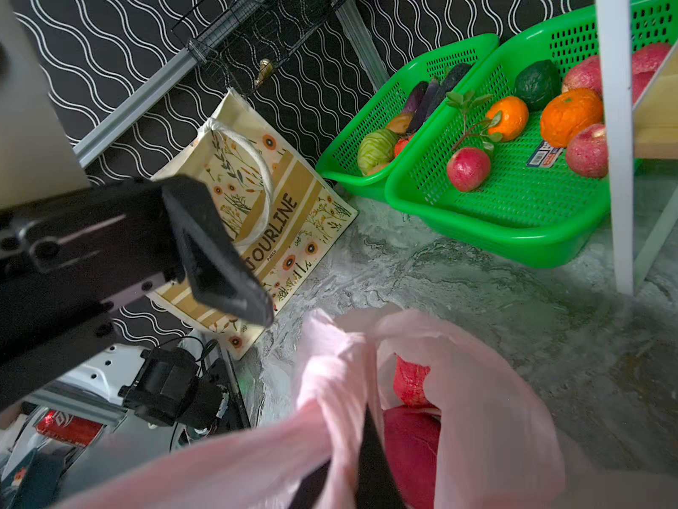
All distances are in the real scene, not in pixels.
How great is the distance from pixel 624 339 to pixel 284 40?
764 millimetres

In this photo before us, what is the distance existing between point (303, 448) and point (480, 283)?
331 millimetres

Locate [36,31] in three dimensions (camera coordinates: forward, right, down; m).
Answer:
(0.460, -0.486, -0.336)

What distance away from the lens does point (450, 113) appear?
1.425ft

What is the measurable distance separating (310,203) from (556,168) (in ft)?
1.28

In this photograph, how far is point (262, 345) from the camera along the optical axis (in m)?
0.53

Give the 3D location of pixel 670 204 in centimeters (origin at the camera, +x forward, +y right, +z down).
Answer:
(27.3, 32.9, -4.6)

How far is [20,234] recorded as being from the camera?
0.359 feet

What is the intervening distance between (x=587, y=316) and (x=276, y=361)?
0.42 meters

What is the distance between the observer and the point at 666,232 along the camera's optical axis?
263mm

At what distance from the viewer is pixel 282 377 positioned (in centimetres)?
45.4

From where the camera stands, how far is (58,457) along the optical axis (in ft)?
2.17

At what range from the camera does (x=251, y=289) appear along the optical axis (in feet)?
0.40

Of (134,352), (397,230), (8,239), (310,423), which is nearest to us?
(310,423)

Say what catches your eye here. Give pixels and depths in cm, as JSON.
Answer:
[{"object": "cream floral tote", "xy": [270, 211], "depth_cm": 46.1}]

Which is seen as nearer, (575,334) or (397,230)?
(575,334)

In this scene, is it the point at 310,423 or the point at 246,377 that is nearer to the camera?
the point at 310,423

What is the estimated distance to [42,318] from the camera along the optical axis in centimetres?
12.8
